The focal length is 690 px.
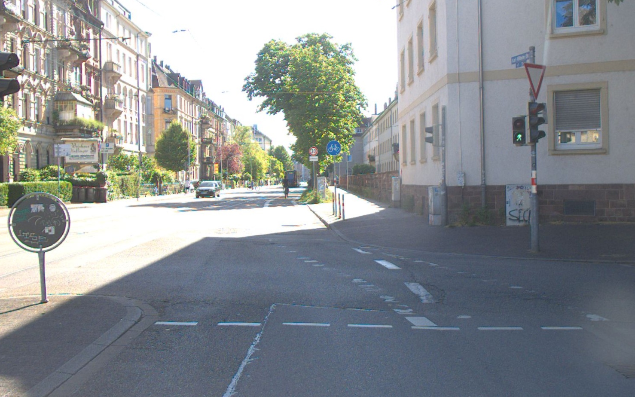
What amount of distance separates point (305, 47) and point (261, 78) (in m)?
5.08

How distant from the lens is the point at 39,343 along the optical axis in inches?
258

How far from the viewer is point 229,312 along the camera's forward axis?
26.6 ft

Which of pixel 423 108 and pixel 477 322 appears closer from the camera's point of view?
pixel 477 322

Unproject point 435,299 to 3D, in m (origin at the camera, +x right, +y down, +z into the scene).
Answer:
(1.58, 1.27, 9.24)

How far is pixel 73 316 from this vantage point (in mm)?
7643

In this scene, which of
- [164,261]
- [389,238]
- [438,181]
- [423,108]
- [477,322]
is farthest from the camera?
[423,108]

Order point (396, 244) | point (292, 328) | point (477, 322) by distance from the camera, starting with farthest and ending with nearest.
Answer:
point (396, 244) > point (477, 322) > point (292, 328)

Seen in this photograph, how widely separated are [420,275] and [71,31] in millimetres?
59415

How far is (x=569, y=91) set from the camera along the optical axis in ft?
61.1

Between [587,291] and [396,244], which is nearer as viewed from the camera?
[587,291]

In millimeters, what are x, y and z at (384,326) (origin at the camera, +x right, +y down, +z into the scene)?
(709, 1297, 7387)

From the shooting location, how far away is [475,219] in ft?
63.5

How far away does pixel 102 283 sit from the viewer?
10214mm

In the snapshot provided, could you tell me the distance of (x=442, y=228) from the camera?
19169 millimetres

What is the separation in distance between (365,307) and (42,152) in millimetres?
53105

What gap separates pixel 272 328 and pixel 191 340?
0.91m

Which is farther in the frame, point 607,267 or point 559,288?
point 607,267

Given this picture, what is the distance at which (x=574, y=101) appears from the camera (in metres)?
18.6

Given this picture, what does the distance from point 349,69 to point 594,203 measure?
139 feet

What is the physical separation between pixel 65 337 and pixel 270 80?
2000 inches

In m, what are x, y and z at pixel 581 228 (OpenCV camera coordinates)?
(6.61, 0.71, 17.28)

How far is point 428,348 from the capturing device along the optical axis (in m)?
6.53
